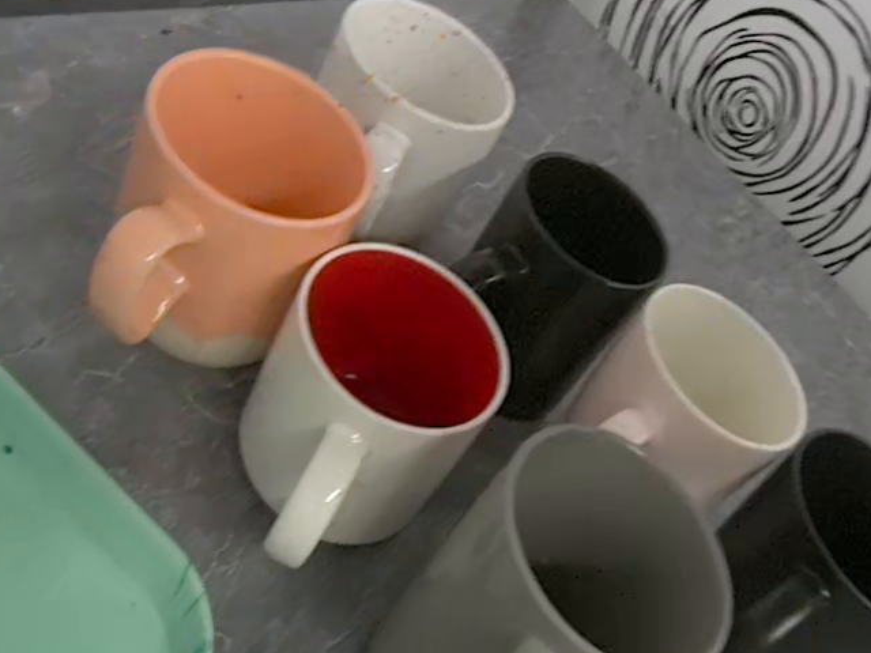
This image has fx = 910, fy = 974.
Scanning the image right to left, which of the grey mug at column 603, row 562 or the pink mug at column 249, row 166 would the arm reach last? the pink mug
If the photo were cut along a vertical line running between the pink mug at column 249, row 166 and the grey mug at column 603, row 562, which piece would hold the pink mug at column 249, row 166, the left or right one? left
